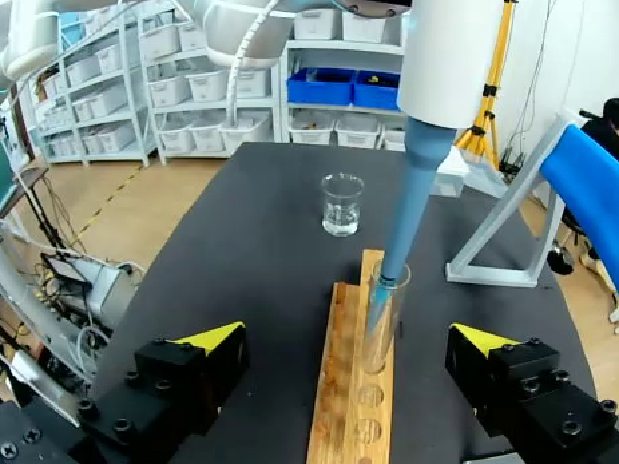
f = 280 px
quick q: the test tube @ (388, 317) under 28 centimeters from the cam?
yep

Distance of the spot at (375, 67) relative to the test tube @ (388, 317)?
About 229.9 centimeters.

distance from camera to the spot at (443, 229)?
45.9 centimeters or so.

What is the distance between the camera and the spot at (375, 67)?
Estimated at 194.3 centimeters.

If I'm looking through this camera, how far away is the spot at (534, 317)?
That's 30.4 centimeters.

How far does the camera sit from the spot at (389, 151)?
I'd estimate 68.6 centimeters.

